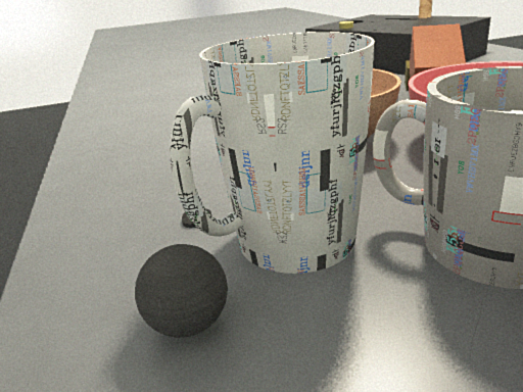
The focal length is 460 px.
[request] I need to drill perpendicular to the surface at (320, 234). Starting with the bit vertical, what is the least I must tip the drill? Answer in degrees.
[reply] 85
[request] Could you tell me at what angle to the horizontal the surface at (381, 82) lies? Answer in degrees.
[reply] 79
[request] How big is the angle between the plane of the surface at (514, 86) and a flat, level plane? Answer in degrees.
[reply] 90
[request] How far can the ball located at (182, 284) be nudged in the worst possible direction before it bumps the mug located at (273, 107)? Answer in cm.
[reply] 1.7
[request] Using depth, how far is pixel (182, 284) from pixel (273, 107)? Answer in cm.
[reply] 8.7
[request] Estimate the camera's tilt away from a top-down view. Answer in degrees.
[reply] 63
